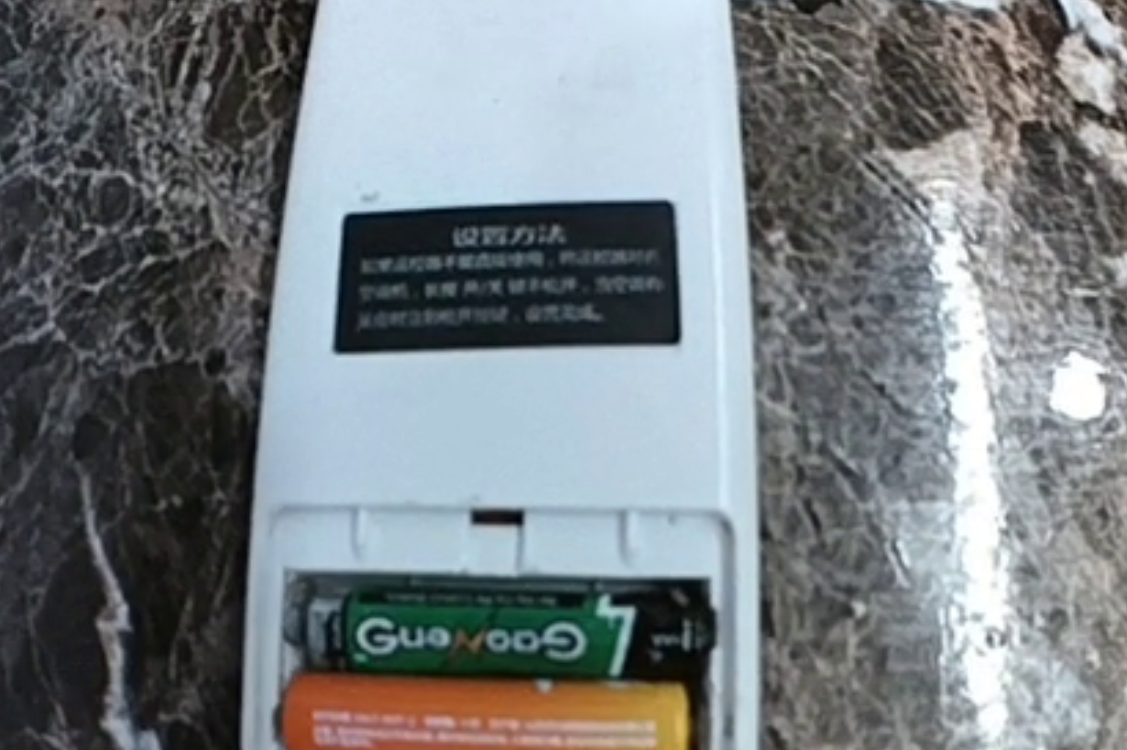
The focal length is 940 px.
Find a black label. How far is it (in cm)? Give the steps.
Pixel: (479, 276)
Endpoints: (343, 281), (678, 272)
Apparent size = sqrt((678 - 343)**2 + (281 - 272)**2) = 335 px
Real size ~ 3.6 cm
Distance from the camera = focal length * real size / apparent size = 940 * 3.6 / 335 = 10.1 cm
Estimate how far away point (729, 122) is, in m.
0.101
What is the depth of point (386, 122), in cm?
10.3
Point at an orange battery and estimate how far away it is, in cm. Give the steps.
Pixel: (375, 726)
Endpoints: (283, 722), (687, 734)
Apparent size = sqrt((687 - 283)**2 + (734 - 722)**2) = 404 px
Real size ~ 4.2 cm
Distance from the camera = focal length * real size / apparent size = 940 * 4.2 / 404 = 9.8 cm
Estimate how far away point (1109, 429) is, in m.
0.111
